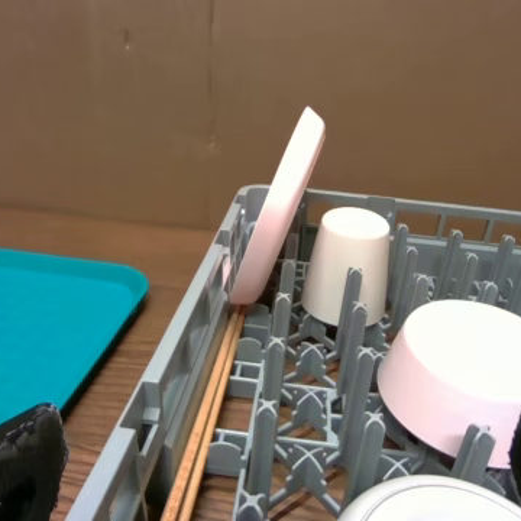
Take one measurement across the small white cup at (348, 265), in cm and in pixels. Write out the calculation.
Real size ≈ 6.3 cm
Opposite edges: (310, 263), (387, 269)
Size in the image = √((387 − 310)² + (269 − 263)²) = 77 px
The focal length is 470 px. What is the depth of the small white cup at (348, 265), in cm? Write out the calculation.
Distance = focal length × real size / size in the image = 470 × 6.3 / 77 = 38.5 cm
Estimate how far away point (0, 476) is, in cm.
7.5
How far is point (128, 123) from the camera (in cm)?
58.8
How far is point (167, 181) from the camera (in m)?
0.618
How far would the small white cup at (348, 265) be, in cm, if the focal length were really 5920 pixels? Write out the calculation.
Distance = focal length × real size / size in the image = 5920 × 6.3 / 77 = 484.4 cm
